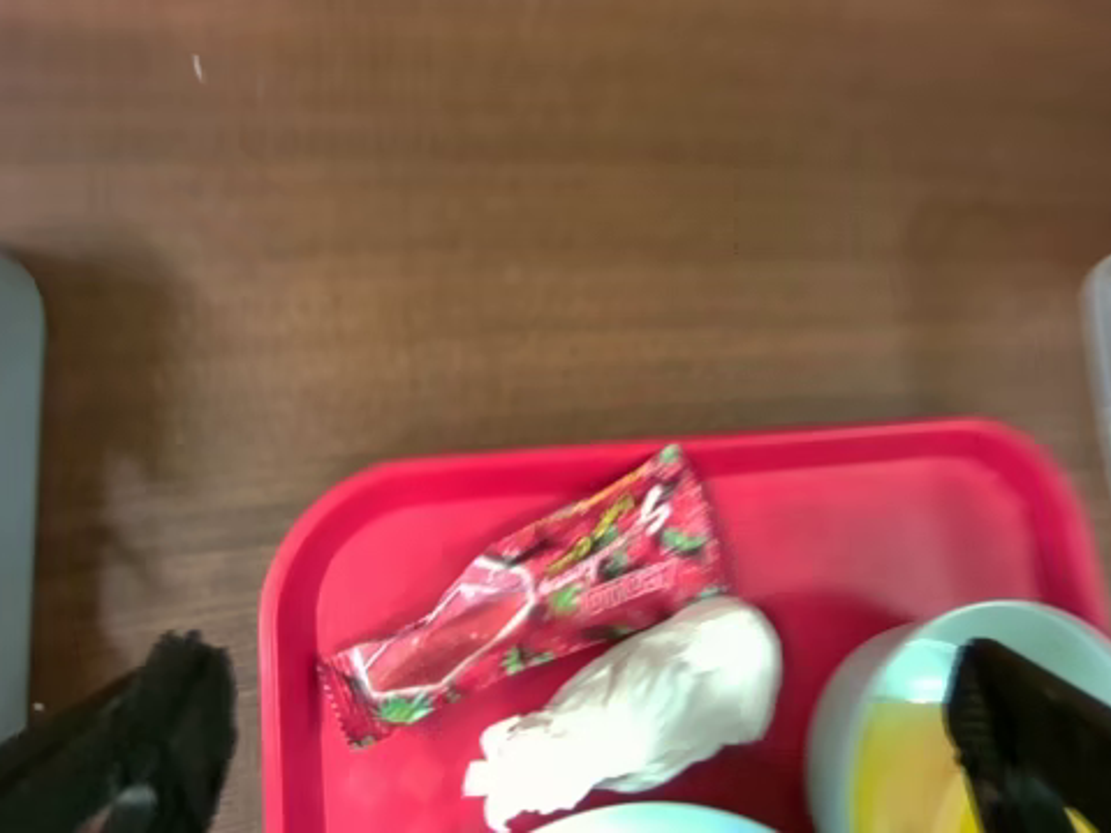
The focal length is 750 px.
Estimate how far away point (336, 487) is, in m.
0.233
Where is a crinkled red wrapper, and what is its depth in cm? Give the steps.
Pixel: (602, 568)
Endpoints: (328, 702), (709, 512)
Span in the image = √((709 - 328)² + (702 - 512)²) = 426 px
Physical span ≈ 13.6 cm
Depth = focal length × physical span / span in the image = 750 × 13.6 / 426 = 23.9 cm
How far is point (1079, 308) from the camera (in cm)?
32.8
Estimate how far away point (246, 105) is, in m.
0.268
